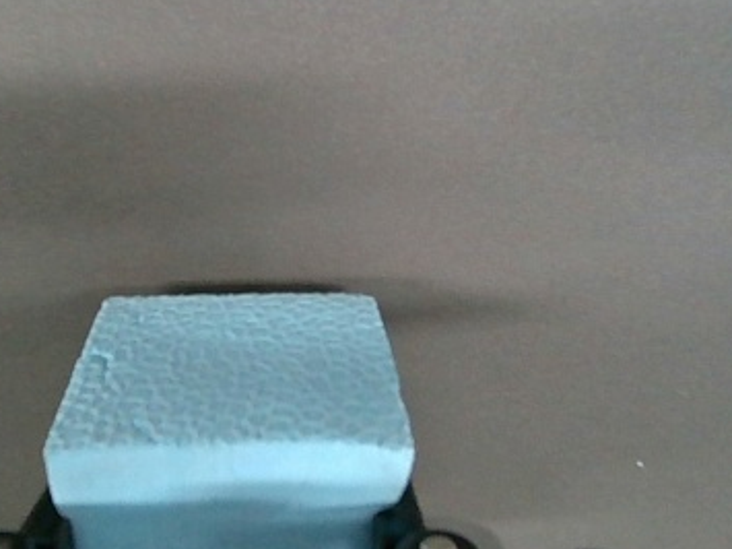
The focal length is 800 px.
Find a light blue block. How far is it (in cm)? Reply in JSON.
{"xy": [231, 442], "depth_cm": 12.6}
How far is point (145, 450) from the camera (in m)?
0.125
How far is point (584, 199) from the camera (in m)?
0.181
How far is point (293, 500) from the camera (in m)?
0.130
